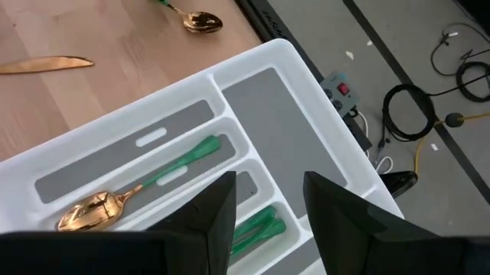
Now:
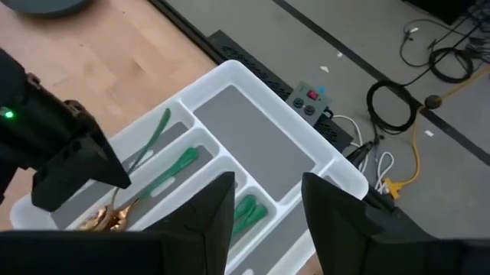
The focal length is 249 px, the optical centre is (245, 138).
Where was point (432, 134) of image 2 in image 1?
[437, 149]
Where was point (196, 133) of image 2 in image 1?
[223, 121]
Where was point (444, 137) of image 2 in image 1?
[447, 155]
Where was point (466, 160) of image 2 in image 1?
[461, 182]
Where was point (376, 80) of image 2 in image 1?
[399, 82]
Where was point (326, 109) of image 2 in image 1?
[353, 108]
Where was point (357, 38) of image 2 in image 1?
[393, 29]
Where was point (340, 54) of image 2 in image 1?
[370, 43]
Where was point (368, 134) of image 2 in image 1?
[375, 135]
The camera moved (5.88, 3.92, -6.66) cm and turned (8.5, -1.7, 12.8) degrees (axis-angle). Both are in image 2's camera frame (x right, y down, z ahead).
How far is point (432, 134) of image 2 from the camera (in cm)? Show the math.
In image 1: (437, 149)
Lens distortion: small
With the camera's turn undone = (437, 149) rotated by (-8.5, 1.7, -12.8) degrees = (452, 142)
Shift in x = 452 - 432 = 20 px
Pixels from centre = 452 - 245 = 207 px
Depth = (focal length * move right - pixels from centre * move ahead) / shift = (249 * 5.88 - 207 * (-6.66)) / 20 = (1464.12 - (-1378.62)) / 20 = 2842.74 / 20 = 142.1 cm
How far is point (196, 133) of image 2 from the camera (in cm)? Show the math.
In image 1: (223, 121)
Lens distortion: small
With the camera's turn undone = (223, 121) rotated by (-8.5, 1.7, -12.8) degrees = (231, 162)
Shift in x = 231 - 196 = 35 px
Pixels from centre = 231 - 245 = -14 px
Depth = (focal length * move right - pixels from centre * move ahead) / shift = (249 * 5.88 - (-14) * (-6.66)) / 35 = (1464.12 - 93.24) / 35 = 1370.88 / 35 = 39.2 cm
